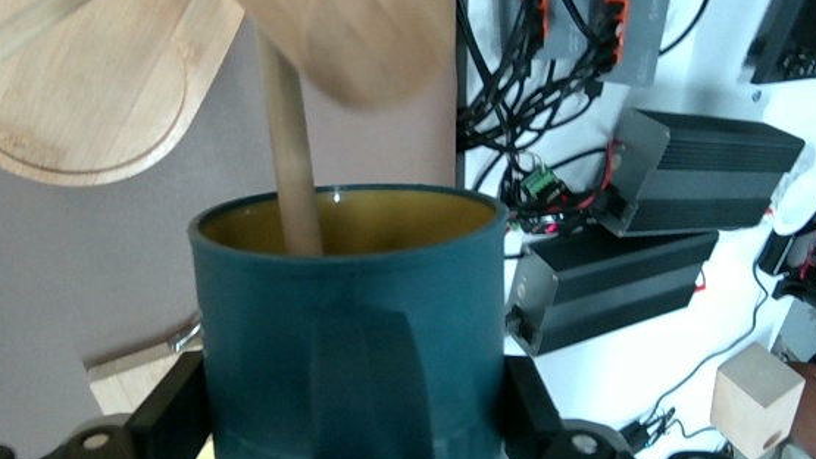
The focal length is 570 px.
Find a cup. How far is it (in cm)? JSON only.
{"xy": [344, 336], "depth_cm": 10.0}
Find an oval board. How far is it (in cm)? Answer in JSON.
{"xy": [81, 41], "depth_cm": 31.6}
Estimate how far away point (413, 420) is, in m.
0.094
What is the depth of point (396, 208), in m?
0.170
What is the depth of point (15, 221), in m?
0.358
